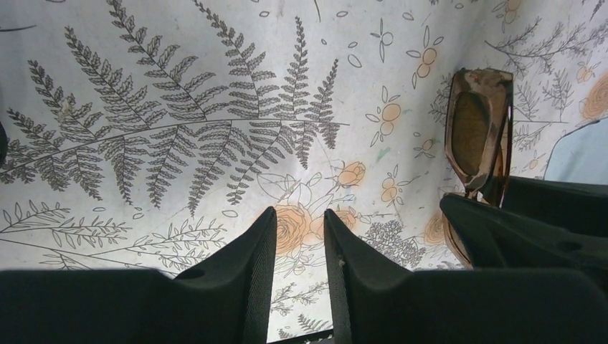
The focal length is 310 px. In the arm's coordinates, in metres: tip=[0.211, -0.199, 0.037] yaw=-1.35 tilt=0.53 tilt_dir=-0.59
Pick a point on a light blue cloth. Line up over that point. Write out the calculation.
Light blue cloth: at (577, 165)
Where the gripper would land: (279, 181)
Offset right in the image: about 0.296 m
Offset up in the image: about -0.044 m, after correcting for the viewing angle (in raw pixels, the point is above the landing spot)
Image right, in the arm's axes = (cos(yaw), sin(yaw)) = (cos(-1.35), sin(-1.35)) = (0.219, -0.976)
Image up, in the arm's axes = (-sin(yaw), cos(yaw)) = (0.976, 0.219)
Move = offset right * image right + offset up * image up = 0.296 * (0.219, -0.976) + (-0.044) * (0.976, 0.219) = (0.022, -0.299) m
Goal = tip + move = (0.211, -0.199) + (0.022, -0.299) = (0.233, -0.498) m
Length of the move = sqrt(0.022^2 + (-0.299)^2) = 0.300 m
Lined up to begin with (within 0.02 m)? 0.300 >= 0.02, so no
